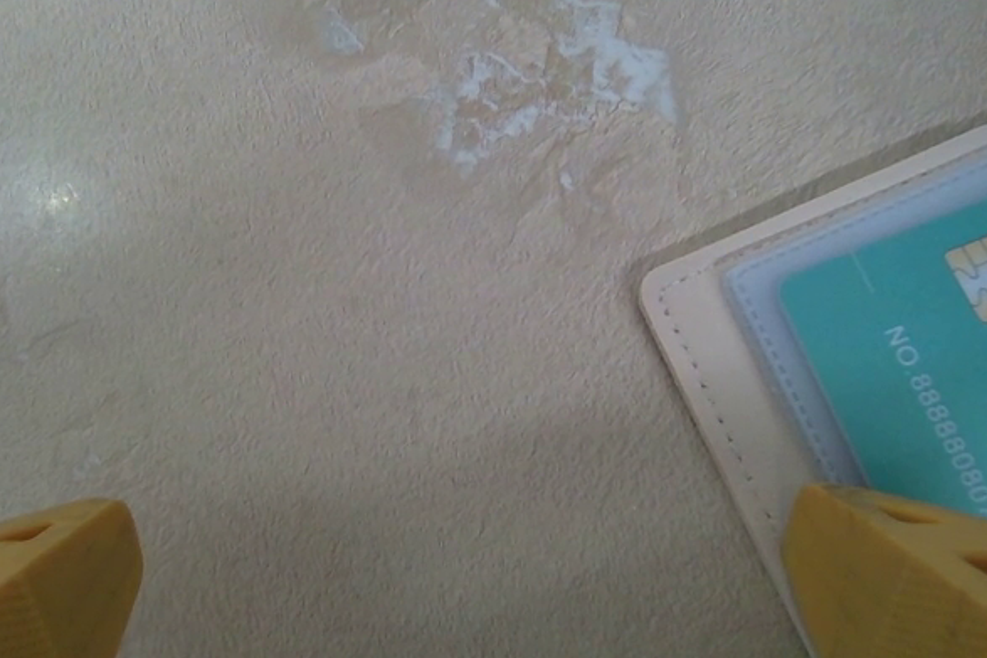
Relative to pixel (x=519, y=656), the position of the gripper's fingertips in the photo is higher.
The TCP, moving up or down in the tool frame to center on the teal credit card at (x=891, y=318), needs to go 1.0 in up.
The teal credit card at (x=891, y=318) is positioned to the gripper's right.
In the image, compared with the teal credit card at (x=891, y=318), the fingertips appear lower.
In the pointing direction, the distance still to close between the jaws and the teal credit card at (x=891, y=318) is 0.6 in.
